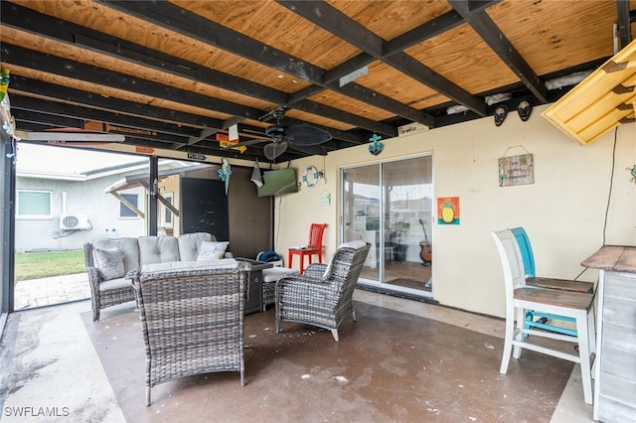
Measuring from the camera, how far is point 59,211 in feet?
18.6

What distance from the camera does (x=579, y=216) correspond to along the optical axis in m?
2.98

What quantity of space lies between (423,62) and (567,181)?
198 cm

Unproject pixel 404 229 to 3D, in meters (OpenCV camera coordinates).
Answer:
(1.37, 0.29, 4.71)

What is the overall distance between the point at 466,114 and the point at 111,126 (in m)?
4.68

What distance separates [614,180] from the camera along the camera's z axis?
2.80 meters

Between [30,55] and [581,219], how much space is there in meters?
4.99

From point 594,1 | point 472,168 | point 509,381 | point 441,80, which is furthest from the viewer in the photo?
point 472,168

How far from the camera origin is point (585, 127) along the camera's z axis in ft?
8.70

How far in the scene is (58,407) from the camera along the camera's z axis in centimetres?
192

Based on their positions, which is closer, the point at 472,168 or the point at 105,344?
the point at 105,344

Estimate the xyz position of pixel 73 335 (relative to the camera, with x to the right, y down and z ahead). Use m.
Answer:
(-2.54, 1.28, 3.09)

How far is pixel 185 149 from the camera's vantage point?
17.3 ft

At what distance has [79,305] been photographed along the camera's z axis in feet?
13.5

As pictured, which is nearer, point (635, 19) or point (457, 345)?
point (635, 19)

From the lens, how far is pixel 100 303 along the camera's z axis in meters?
3.55

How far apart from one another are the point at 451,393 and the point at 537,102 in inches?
121

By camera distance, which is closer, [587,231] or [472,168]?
[587,231]

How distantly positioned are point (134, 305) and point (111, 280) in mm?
595

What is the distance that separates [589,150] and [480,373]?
2416 millimetres

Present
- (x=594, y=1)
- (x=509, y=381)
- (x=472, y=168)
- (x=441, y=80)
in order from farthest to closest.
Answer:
(x=472, y=168) → (x=441, y=80) → (x=509, y=381) → (x=594, y=1)

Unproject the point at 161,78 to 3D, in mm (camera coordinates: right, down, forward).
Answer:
(-1453, -1232, 2770)

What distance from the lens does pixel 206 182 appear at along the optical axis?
5785 millimetres
